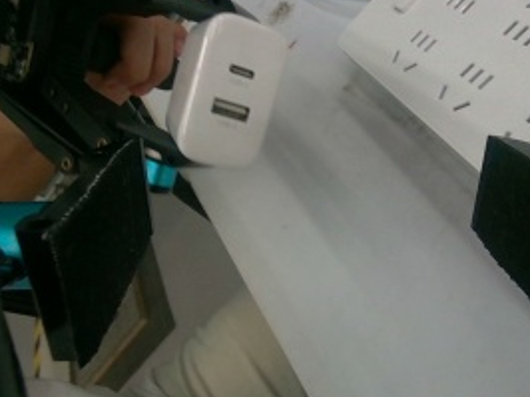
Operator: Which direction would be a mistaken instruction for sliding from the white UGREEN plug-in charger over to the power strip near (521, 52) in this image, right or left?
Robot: Left
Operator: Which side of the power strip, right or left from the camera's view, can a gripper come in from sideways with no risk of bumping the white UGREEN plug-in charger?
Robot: Right
